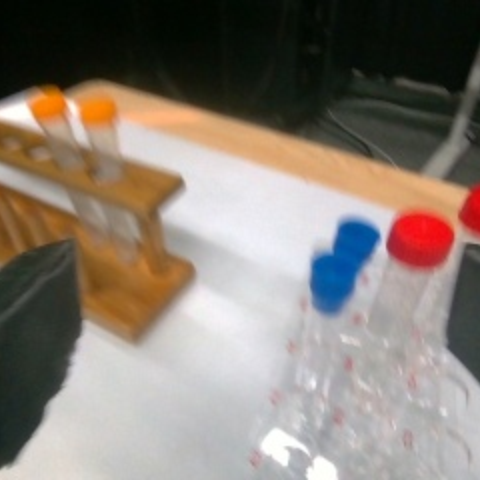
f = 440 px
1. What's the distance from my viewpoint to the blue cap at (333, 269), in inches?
6.0
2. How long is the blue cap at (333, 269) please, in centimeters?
2.0
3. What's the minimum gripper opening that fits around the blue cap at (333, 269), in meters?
0.014
